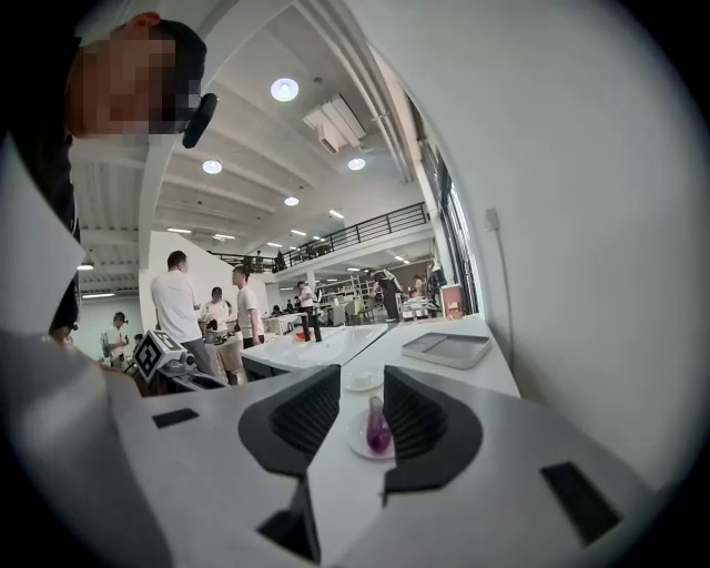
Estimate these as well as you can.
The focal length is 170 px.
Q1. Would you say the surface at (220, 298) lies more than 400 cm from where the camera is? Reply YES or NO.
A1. NO

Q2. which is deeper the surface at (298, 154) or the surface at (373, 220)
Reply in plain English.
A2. Of the pair the surface at (298, 154) and the surface at (373, 220), the one farther out is the surface at (373, 220).

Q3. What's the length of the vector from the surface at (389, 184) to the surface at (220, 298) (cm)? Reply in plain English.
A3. The distance separating the surface at (389, 184) and the surface at (220, 298) is roughly 580 cm.

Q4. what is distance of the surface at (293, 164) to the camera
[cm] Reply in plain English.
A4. The camera's distance to the surface at (293, 164) comes out to 423 cm.

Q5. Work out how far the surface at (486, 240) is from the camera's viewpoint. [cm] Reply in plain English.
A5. The surface at (486, 240) lies at roughly 76 cm from the camera.

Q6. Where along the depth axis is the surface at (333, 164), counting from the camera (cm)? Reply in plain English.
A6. The distance from the camera to the surface at (333, 164) is 461 cm.

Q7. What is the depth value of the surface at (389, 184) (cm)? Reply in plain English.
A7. The surface at (389, 184) is at a depth of 522 cm.

